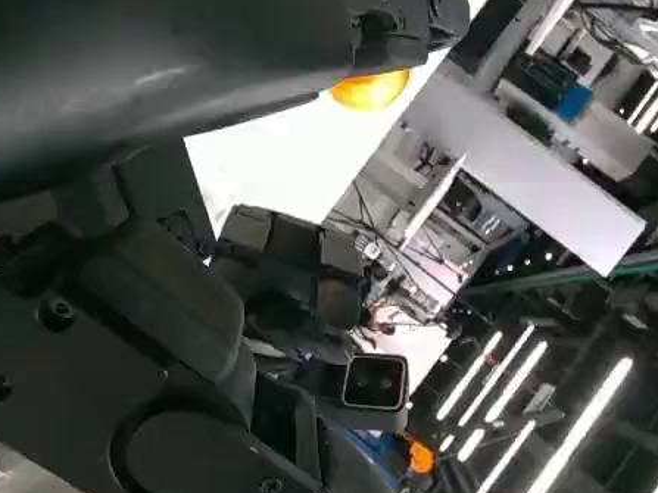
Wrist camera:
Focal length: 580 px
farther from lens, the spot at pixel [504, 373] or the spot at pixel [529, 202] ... the spot at pixel [504, 373]
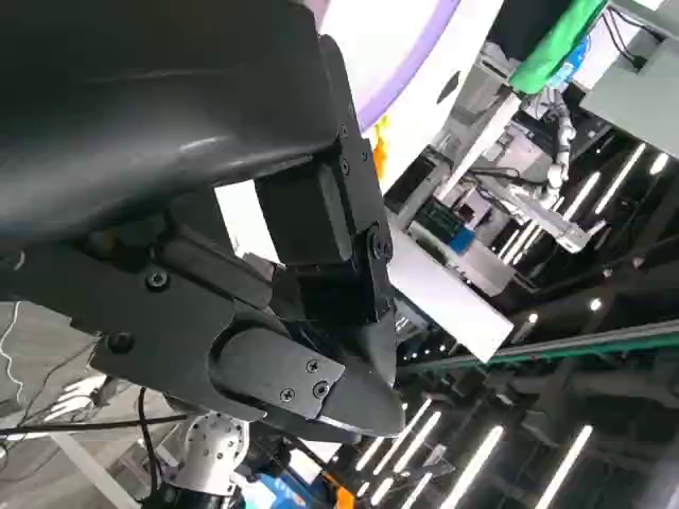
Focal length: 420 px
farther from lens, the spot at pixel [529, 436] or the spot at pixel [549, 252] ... the spot at pixel [549, 252]
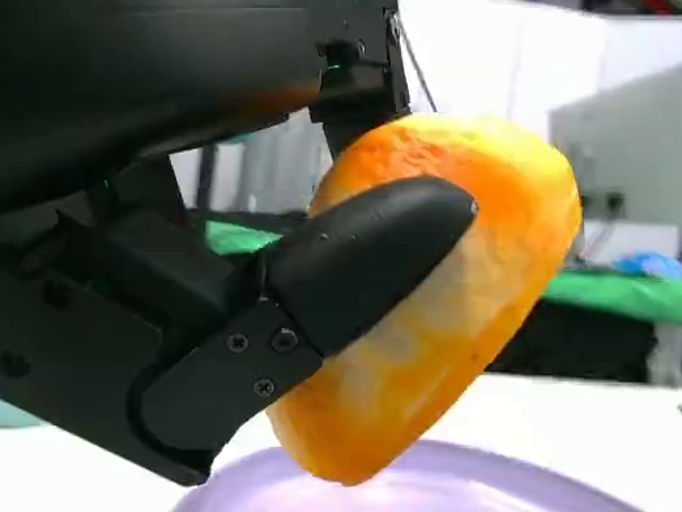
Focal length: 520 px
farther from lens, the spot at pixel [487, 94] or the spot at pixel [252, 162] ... the spot at pixel [487, 94]
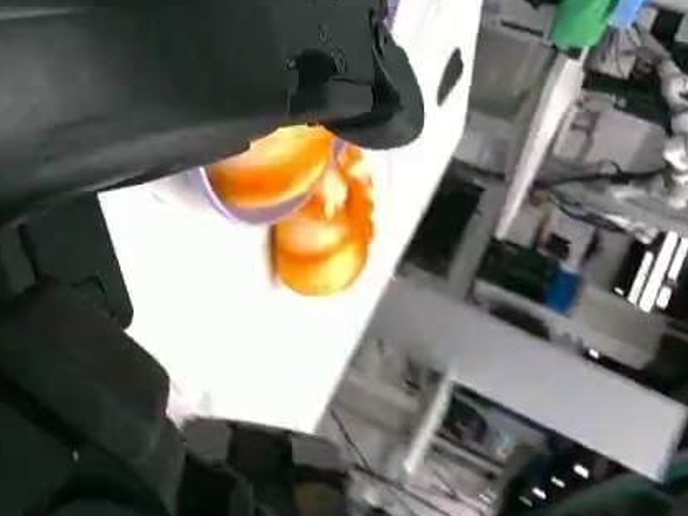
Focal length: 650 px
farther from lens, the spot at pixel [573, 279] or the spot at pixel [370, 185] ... the spot at pixel [573, 279]
